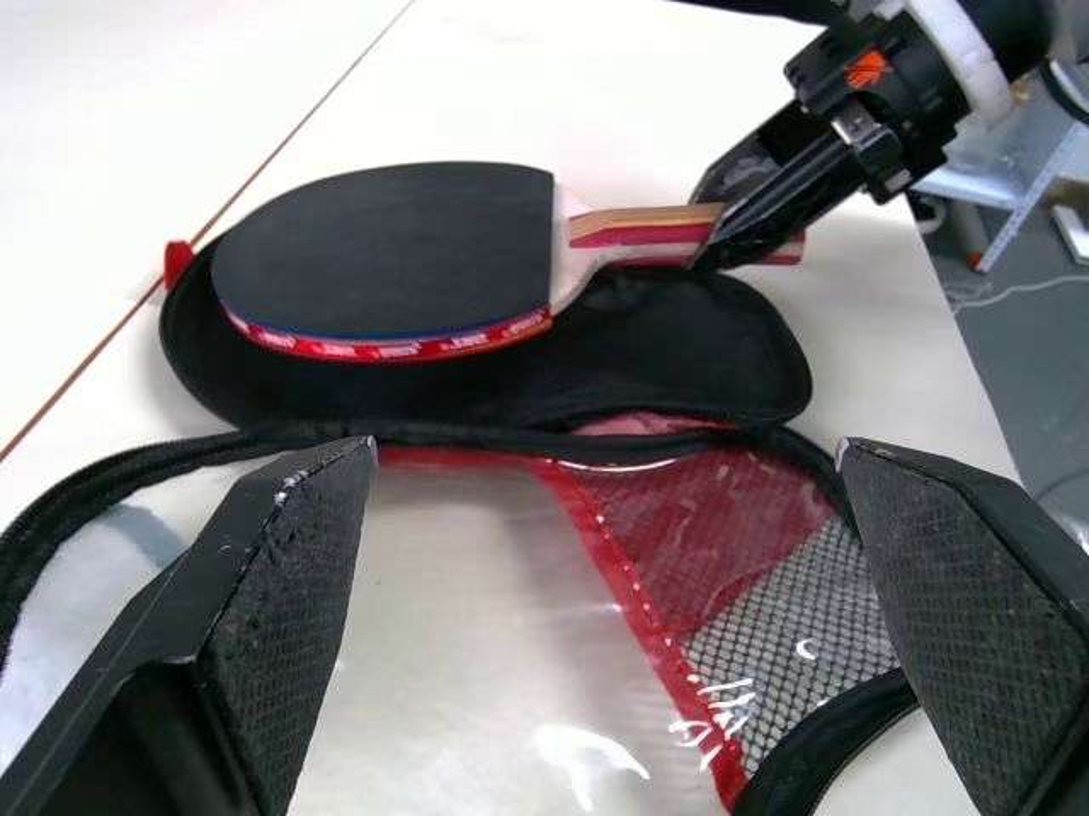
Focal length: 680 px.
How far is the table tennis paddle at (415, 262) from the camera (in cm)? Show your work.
True span ≈ 19.0 cm
Endpoints: (213, 281), (705, 236)
Span in the image = sqrt((705 - 213)^2 + (281 - 236)^2) = 494 px
Depth = focal length * true span / span in the image = 680 * 19.0 / 494 = 26.2 cm
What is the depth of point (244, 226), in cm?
27.6
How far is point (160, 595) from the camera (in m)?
0.060
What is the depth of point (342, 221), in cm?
27.5
